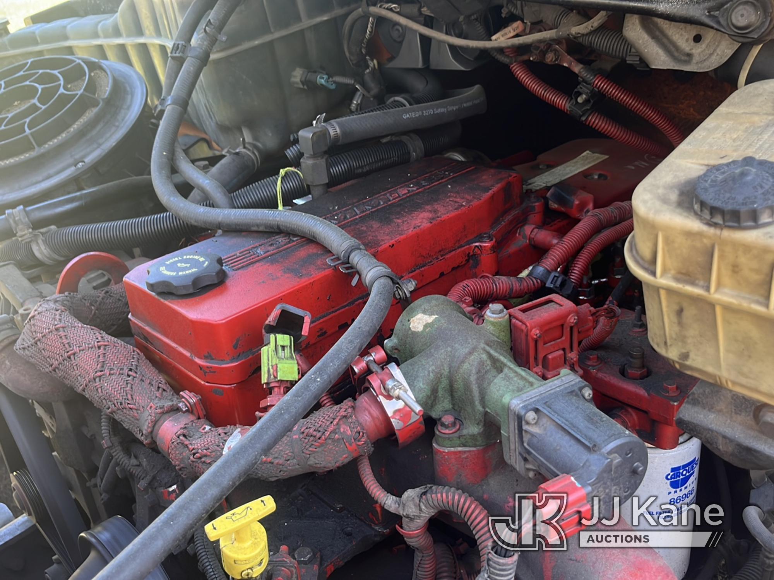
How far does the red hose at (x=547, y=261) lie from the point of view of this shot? The camera is 126.2 centimetres from the red hose at (x=547, y=261).
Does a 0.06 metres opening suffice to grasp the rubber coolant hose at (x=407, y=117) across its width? Yes
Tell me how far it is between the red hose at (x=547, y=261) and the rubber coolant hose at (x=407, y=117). Best guess: 28.9 centimetres.
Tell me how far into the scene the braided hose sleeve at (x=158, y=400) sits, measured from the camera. The braided hose sleeve at (x=158, y=400) sits about 109.8 centimetres away.
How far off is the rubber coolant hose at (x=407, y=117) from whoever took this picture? The rubber coolant hose at (x=407, y=117) sits about 138.9 centimetres away.
